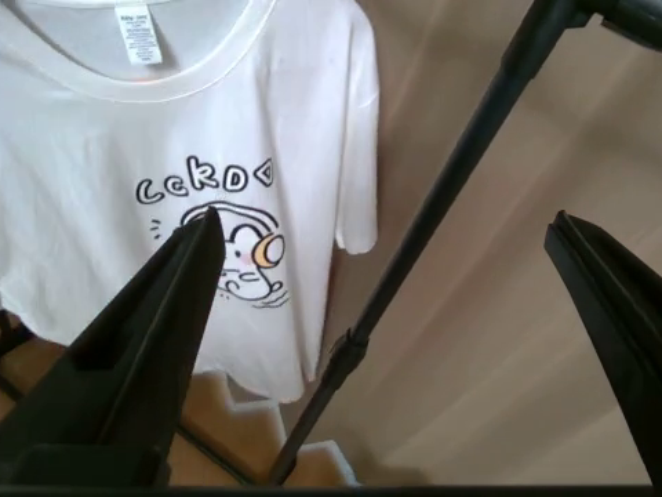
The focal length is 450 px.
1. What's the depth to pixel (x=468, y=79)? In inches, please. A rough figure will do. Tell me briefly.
Pixel (x=468, y=79) appears at a camera distance of 19 inches.
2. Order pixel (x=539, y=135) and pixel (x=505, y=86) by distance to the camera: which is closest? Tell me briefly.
Measured from the camera, the closer of pixel (x=539, y=135) and pixel (x=505, y=86) is pixel (x=505, y=86).
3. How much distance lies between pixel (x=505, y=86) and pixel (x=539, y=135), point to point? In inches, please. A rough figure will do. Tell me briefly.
The actual distance between pixel (x=505, y=86) and pixel (x=539, y=135) is close to 10 inches.
